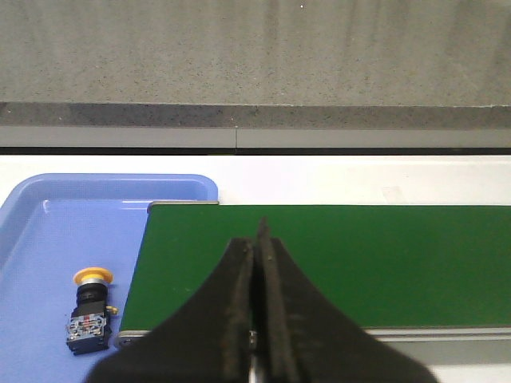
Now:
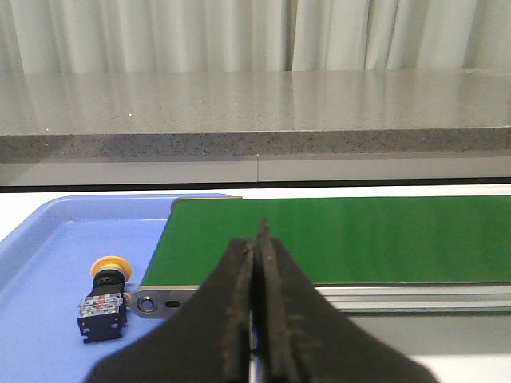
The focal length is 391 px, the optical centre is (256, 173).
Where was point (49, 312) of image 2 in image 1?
[39, 318]
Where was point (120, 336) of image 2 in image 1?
[107, 348]
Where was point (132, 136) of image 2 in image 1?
[101, 106]
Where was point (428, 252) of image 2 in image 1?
[387, 285]
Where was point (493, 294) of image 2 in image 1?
[436, 335]
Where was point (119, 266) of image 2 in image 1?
[101, 277]
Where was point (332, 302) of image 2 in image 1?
hidden
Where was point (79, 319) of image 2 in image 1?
[67, 342]
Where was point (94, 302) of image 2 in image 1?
[80, 323]
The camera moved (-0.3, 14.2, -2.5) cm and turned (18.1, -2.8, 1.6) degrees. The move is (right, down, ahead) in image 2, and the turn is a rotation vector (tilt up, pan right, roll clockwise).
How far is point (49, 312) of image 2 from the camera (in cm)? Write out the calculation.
Match in image 1: (39, 318)
Lens distortion: small
Without the rotation = (39, 318) rotated by (-18.1, 2.8, -1.6) degrees = (31, 484)
Shift in y = 484 - 312 = 172 px
Pixels from centre = 484 - 173 = 311 px
Depth = (focal length · move down - pixels from centre · move ahead) / shift = (391 · 14.2 - 311 · (-2.5)) / 172 = (5552.2 - (-777.5)) / 172 = 6329.7 / 172 = 36.8 cm
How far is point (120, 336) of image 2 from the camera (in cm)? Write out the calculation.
Match in image 1: (107, 348)
Lens distortion: small
Without the rotation = (107, 348) rotated by (-18.1, 2.8, -1.6) degrees = (105, 527)
Shift in y = 527 - 336 = 191 px
Pixels from centre = 527 - 173 = 354 px
Depth = (focal length · move down - pixels from centre · move ahead) / shift = (391 · 14.2 - 354 · (-2.5)) / 191 = (5552.2 - (-885)) / 191 = 6437.2 / 191 = 33.7 cm
